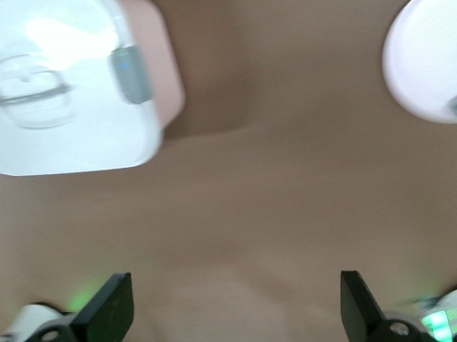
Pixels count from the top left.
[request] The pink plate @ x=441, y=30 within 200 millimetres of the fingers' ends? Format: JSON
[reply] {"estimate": false}
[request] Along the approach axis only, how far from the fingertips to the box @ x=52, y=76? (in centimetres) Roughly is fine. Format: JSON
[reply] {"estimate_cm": 30}
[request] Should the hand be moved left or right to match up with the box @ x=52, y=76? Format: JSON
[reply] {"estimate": "left"}
